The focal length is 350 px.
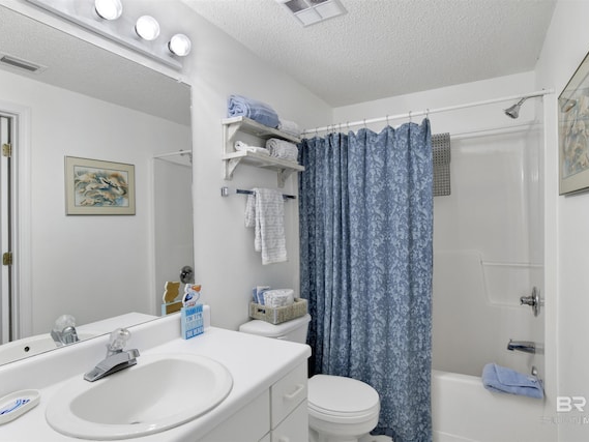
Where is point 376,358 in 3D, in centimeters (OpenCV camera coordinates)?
(49, 82, 211)

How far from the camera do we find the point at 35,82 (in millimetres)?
1102

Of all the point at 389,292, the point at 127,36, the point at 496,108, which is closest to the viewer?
the point at 127,36

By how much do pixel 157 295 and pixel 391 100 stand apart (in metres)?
2.34

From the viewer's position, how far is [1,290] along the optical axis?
1.02 metres

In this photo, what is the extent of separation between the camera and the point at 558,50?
1.63m

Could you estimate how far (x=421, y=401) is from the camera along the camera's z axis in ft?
6.78

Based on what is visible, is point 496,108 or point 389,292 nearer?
point 389,292

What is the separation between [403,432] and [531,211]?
1621 millimetres

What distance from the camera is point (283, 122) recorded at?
2.11 meters

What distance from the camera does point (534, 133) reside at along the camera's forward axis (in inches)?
87.5

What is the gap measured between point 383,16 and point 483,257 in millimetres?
1880

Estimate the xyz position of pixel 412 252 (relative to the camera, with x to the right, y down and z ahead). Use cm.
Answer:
(70, 18, 209)

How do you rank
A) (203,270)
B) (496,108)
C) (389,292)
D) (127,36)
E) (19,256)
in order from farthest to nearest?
(496,108), (389,292), (203,270), (127,36), (19,256)

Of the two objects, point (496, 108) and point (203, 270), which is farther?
point (496, 108)

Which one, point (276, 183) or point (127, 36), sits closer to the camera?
point (127, 36)

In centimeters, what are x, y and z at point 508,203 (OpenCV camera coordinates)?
(157, -13, 260)

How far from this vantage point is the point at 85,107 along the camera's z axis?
4.04ft

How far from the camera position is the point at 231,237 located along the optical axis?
192 centimetres

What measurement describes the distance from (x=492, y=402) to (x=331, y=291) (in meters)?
1.06

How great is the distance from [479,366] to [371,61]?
2.36m

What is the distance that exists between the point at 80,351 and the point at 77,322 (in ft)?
0.32

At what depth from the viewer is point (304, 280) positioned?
2.49m
